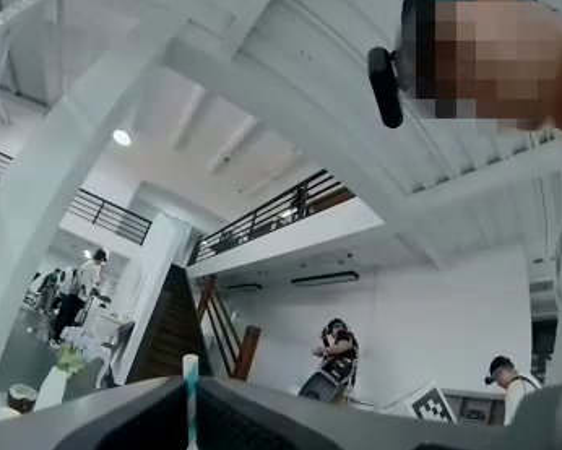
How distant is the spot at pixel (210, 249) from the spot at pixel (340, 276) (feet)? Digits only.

11.5

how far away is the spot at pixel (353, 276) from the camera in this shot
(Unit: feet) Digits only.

11.1

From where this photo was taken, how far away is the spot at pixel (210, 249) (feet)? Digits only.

19.4

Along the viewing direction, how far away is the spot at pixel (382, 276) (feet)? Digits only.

11.7

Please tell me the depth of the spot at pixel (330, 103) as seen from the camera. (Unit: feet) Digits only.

5.8

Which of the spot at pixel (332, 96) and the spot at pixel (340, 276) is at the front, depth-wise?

spot at pixel (332, 96)

